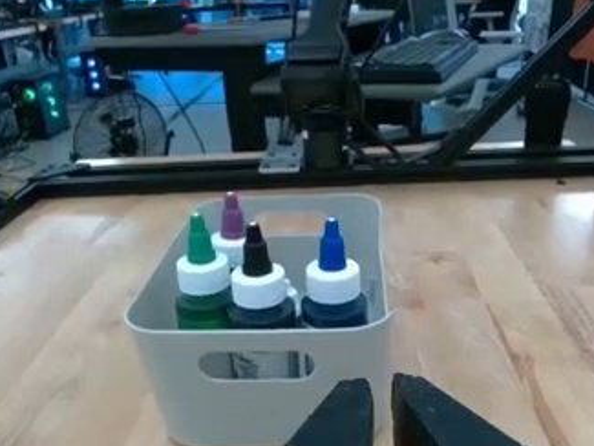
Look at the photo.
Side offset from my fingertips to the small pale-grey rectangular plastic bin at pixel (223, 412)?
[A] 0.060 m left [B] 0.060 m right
A
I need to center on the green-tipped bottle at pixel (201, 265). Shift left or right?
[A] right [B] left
B
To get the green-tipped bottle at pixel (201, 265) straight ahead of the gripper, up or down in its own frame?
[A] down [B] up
A
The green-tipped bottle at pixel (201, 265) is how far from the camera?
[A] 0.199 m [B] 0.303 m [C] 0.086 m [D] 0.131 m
B
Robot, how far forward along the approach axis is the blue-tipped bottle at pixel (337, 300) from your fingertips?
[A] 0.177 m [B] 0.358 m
A
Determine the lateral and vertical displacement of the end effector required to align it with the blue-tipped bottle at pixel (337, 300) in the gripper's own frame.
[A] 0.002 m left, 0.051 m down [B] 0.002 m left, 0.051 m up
A
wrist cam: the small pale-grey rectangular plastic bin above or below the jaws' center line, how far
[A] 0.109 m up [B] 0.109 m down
B
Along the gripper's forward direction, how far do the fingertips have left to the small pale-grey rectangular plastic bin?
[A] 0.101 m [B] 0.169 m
B
